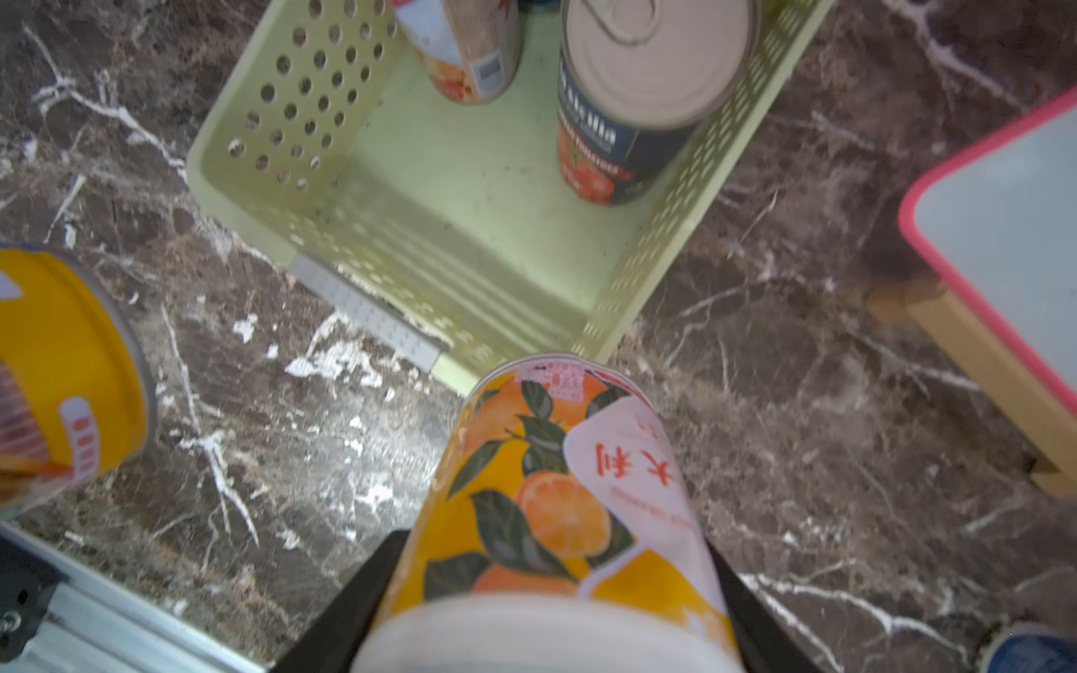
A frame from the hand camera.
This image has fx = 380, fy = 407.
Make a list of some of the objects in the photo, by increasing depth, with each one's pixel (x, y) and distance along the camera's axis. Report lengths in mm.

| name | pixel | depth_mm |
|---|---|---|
| dark blue tomato can | [636, 78] | 147 |
| white red can | [469, 50] | 202 |
| light green plastic basket | [455, 234] | 256 |

